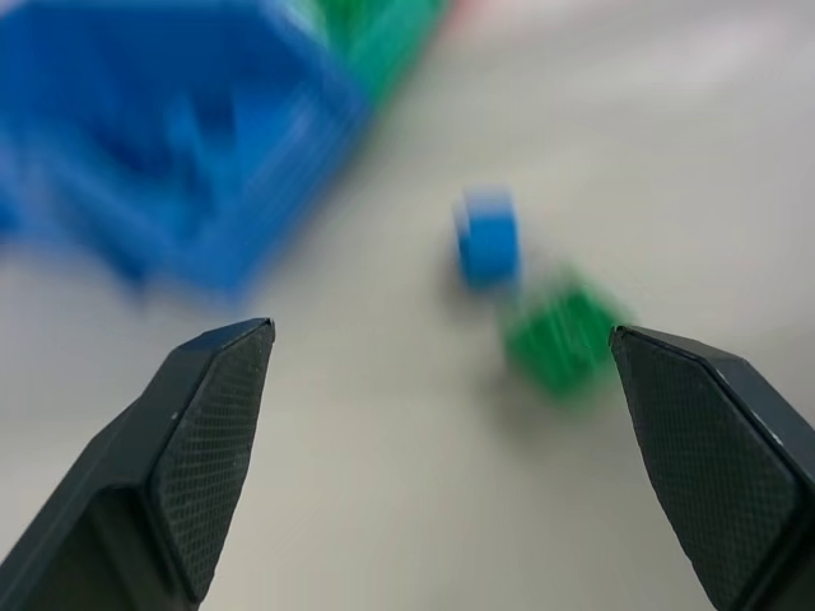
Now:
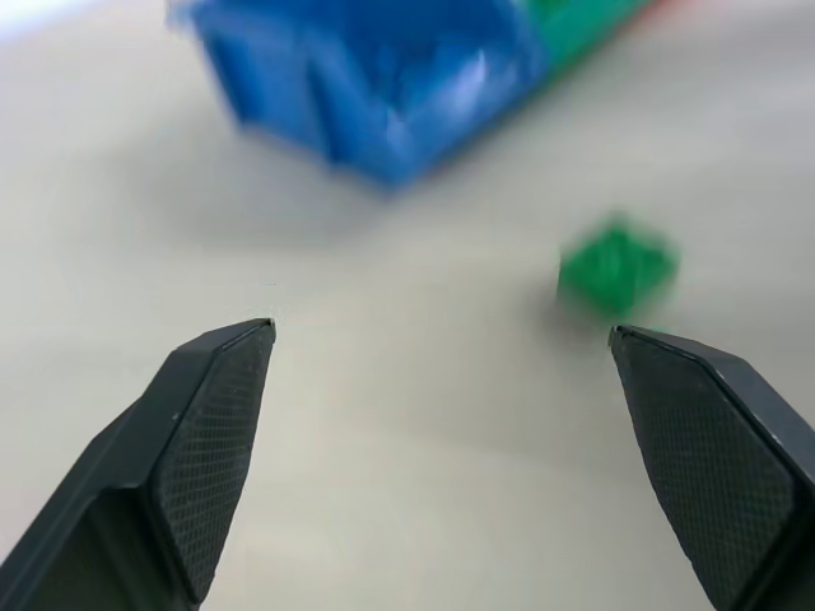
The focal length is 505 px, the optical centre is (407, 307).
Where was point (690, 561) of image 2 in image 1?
on the gripper
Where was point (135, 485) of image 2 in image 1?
on the gripper
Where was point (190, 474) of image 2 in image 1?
on the gripper
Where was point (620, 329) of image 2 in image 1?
on the gripper
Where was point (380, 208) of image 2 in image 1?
hidden
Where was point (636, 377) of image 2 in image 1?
on the gripper
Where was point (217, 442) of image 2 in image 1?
on the gripper
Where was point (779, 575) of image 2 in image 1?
on the gripper
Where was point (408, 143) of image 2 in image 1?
[226, 248]
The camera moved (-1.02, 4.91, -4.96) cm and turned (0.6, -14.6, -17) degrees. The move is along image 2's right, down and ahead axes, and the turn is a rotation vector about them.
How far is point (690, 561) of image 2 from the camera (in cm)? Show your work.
Same point in image 1: it moves with the camera, so can't triangulate
Depth ~ 7.4 cm
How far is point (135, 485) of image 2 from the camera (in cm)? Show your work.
Same point in image 1: it moves with the camera, so can't triangulate
Depth ~ 5.6 cm
